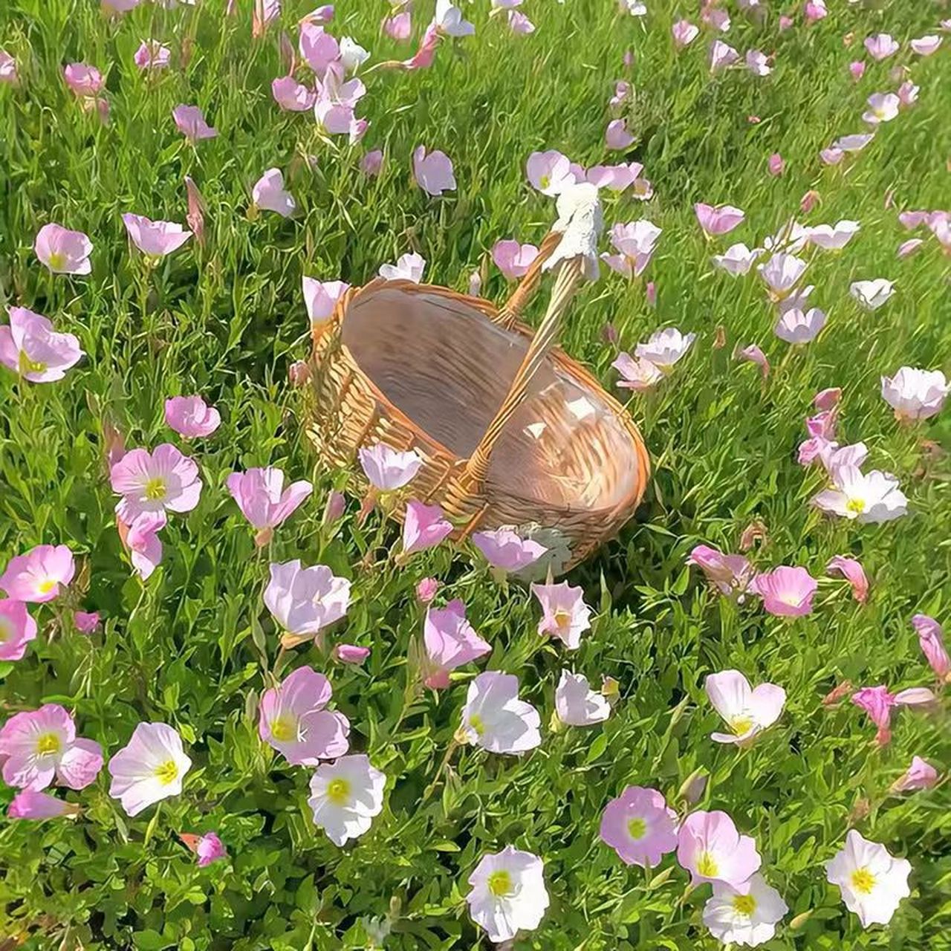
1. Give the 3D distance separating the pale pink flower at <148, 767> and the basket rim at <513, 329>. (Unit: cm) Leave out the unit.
45.8
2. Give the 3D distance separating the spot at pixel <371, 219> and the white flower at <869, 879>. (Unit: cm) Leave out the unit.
60.5
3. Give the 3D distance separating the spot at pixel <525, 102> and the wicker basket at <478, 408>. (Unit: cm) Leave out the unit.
34.6
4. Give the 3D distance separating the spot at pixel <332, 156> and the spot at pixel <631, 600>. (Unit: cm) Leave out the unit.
41.2
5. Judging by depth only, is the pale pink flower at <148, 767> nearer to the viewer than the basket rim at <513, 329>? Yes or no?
Yes
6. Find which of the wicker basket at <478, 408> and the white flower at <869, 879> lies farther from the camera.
wicker basket
